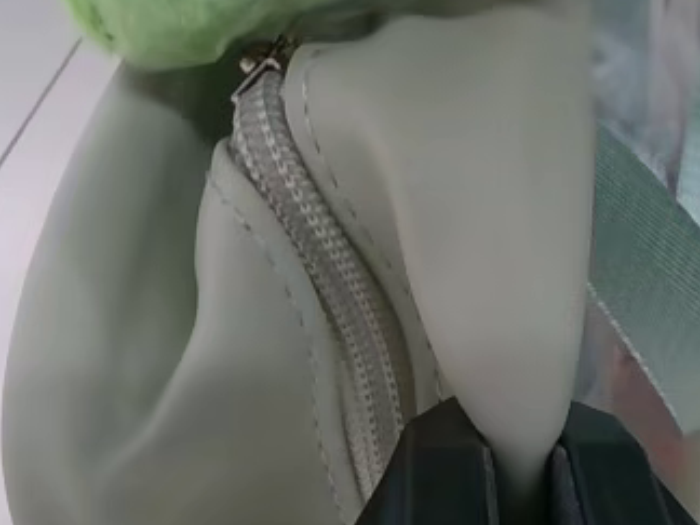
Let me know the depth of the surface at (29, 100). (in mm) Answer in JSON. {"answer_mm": 379}
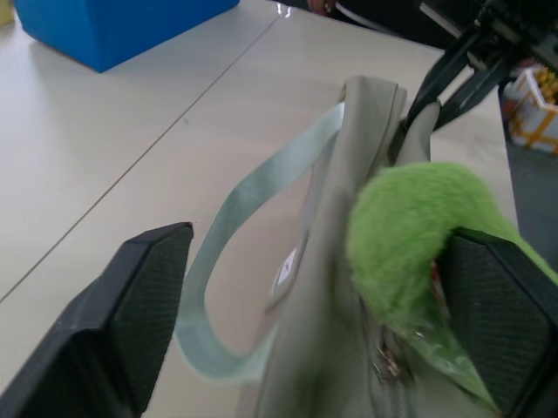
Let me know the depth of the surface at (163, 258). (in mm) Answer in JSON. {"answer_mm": 79}
